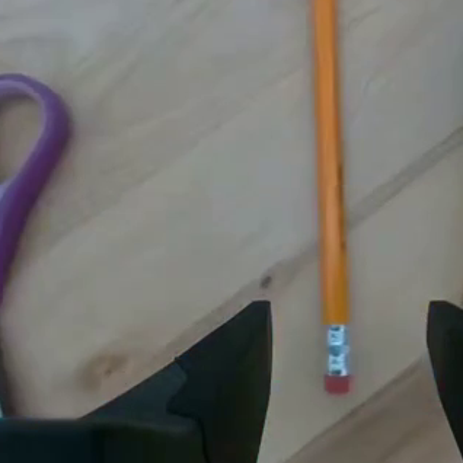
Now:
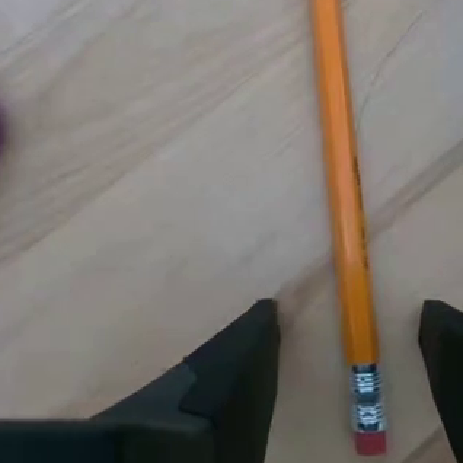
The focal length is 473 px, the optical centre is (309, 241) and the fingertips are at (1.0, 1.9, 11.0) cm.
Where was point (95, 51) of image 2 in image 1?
[140, 68]
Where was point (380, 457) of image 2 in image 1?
[345, 396]
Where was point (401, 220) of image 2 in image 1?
[376, 214]
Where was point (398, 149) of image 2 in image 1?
[378, 154]
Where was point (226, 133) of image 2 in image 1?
[239, 139]
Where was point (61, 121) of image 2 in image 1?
[113, 123]
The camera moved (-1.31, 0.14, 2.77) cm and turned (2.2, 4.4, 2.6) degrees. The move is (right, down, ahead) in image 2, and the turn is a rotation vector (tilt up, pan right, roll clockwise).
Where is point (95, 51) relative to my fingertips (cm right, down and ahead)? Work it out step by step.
Match in image 1: (140, 68)
Lens distortion: small
Without the rotation = (140, 68) rotated by (-2.2, -4.4, -2.6) degrees = (93, 92)
Parallax in y = 92 - 51 = 41 px
Pixels from centre = 92 - 241 = -149 px
Depth = (focal length × move down - pixels from centre × move ahead) / parallax = (473 × 0.14 - (-149) × 2.77) / 41 = (66.22 - (-412.73)) / 41 = 478.95 / 41 = 11.7 cm
Right of the camera = (x - centre x) × depth / focal length = (95 - 309) × 11.7 / 473 = -5.3 cm
Down from the camera = (y - centre y) × depth / focal length = (51 - 241) × 11.7 / 473 = -4.7 cm
From the fingertips = (right, down, depth) - fingertips = (-5.3, -4.7, 11.7) - (1.0, 1.9, 11.0) = (-6.3, -6.6, 0.7) cm
Between the fingers? no
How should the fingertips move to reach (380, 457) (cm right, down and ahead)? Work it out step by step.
Match in image 1: (345, 396)
Lens distortion: small
Without the rotation = (345, 396) rotated by (-2.2, -4.4, -2.6) degrees = (316, 415)
Parallax in x = 316 - 380 = -64 px
Pixels from centre = 316 - 309 = 7 px
Depth = (focal length × move right - pixels from centre × move ahead) / parallax = (473 × (-1.31) - 7 × 2.77) / (-64) = (-619.63 - 19.39) / (-64) = -639.02 / (-64) = 10.0 cm
Right of the camera = (x - centre x) × depth / focal length = (380 - 309) × 10.0 / 473 = 1.5 cm
Down from the camera = (y - centre y) × depth / focal length = (457 - 241) × 10.0 / 473 = 4.6 cm
From the fingertips = (right, down, depth) - fingertips = (1.5, 4.6, 10.0) - (1.0, 1.9, 11.0) = (0.5, 2.7, -1.0) cm
Between the fingers? no
